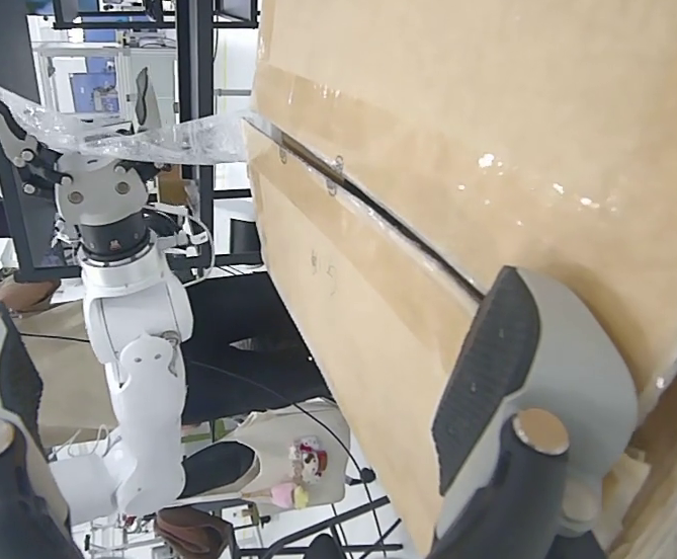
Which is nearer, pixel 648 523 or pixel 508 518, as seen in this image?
pixel 508 518

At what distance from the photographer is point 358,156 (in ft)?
0.64

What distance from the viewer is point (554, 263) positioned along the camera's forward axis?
0.11 metres

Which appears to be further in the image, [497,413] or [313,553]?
[313,553]

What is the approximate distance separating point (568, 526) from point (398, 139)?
0.12 meters

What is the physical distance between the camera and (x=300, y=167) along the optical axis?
262mm

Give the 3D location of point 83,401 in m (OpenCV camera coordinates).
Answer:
(-0.476, 0.237, 0.884)

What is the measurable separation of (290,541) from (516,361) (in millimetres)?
1426

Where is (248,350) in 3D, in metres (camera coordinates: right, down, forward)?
(-0.181, 0.153, 0.992)

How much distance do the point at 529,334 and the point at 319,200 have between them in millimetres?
164

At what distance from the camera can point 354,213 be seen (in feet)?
0.68

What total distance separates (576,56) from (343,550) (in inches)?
55.00

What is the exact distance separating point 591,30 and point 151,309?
16.69 inches

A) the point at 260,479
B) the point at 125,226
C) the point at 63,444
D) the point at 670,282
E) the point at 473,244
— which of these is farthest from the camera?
the point at 260,479

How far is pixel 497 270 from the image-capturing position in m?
0.12

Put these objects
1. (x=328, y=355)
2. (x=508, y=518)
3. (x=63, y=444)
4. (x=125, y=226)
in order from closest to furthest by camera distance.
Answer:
(x=508, y=518) → (x=328, y=355) → (x=125, y=226) → (x=63, y=444)

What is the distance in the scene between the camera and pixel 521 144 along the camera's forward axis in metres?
0.11

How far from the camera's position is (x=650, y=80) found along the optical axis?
0.09 m

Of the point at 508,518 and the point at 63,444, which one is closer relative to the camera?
the point at 508,518

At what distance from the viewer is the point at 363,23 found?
0.580 ft

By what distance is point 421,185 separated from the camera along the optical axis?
0.507ft

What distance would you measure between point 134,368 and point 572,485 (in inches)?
17.33

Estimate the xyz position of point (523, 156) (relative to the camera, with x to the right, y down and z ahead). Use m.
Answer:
(0.041, -0.026, 0.111)
